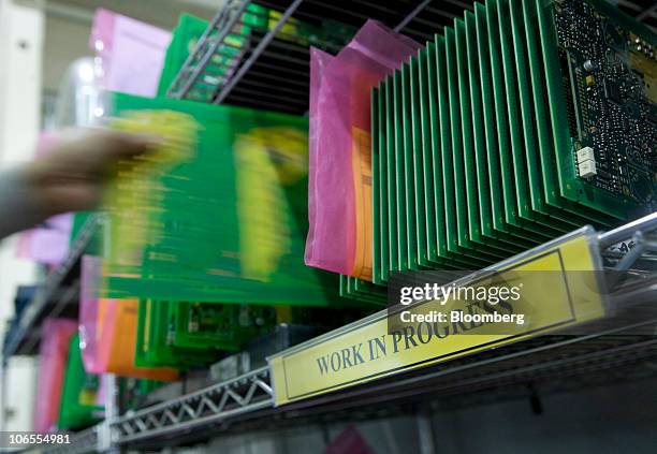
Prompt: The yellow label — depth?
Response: 0.771m

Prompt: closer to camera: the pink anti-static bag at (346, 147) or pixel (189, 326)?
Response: the pink anti-static bag at (346, 147)

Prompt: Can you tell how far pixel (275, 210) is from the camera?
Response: 1.014m

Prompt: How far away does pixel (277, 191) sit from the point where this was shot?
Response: 1.023m

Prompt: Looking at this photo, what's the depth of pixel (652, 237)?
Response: 0.699m

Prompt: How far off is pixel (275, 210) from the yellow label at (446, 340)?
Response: 0.295m

